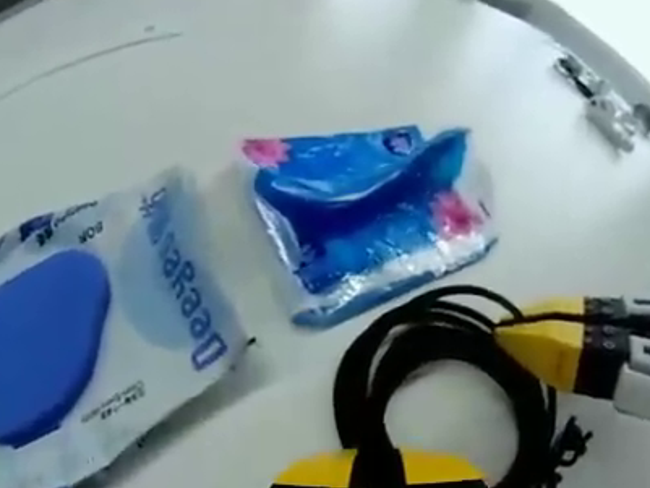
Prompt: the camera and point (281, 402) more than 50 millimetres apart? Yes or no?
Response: Yes.

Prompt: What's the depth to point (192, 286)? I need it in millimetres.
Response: 121 millimetres.

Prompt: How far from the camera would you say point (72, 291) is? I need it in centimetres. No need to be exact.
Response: 12 centimetres.

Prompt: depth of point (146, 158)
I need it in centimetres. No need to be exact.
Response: 18 centimetres.

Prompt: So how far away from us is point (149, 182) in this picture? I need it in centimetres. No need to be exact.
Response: 16 centimetres.

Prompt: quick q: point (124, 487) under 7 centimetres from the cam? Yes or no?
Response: No.

